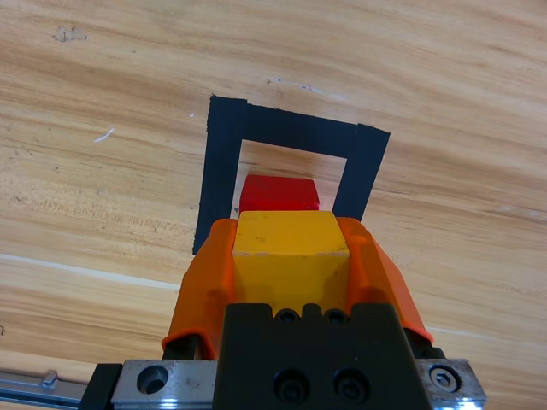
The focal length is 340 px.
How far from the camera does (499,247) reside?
0.716 feet

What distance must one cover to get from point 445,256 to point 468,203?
39mm

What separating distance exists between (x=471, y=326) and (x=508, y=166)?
122 mm

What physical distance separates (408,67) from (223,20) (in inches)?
3.91

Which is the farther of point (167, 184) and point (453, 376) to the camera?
point (167, 184)

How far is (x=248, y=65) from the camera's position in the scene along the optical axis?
17.7cm

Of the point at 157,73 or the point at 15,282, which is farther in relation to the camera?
the point at 15,282

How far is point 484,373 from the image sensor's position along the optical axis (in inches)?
10.43

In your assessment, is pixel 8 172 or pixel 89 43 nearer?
pixel 89 43

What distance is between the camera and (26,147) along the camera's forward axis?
7.73 inches

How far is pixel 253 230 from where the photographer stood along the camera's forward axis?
0.122 m

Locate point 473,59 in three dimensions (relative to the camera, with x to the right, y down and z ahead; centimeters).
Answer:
(10.5, -8.0, 17.3)

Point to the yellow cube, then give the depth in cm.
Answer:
(291, 248), 11.2 cm

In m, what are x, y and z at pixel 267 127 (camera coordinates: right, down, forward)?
(-0.004, -0.048, 0.190)

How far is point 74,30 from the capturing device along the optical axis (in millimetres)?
171

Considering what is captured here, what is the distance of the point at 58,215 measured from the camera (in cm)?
21.4

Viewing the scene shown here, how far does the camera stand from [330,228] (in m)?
0.124
